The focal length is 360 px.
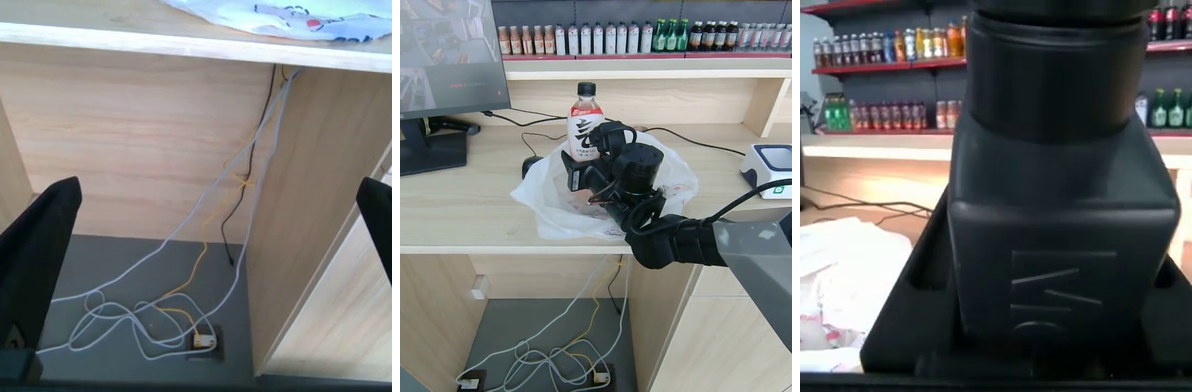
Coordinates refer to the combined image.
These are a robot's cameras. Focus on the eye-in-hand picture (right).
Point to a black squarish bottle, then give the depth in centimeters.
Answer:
(1059, 218), 5.6 centimeters

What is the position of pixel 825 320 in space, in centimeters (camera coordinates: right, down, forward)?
(-21.7, 16.0, 45.5)

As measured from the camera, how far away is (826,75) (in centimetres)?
240.6

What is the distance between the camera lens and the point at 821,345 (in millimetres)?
424

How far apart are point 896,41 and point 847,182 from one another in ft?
4.922

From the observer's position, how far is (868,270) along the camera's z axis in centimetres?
46.6

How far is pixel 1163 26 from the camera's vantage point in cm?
179.8

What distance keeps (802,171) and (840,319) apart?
0.413 meters

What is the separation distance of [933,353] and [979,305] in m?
0.012

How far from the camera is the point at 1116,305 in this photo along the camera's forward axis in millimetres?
67

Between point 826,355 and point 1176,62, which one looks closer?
point 826,355

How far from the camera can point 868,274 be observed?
18.13 inches

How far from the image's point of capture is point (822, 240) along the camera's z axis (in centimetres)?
55.0

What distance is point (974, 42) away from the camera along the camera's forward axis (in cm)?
6.1

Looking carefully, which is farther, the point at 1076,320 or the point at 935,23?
the point at 935,23

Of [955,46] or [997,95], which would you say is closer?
[997,95]

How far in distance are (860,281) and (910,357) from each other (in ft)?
1.450

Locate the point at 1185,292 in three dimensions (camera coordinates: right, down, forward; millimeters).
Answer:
(43, 22, 80)
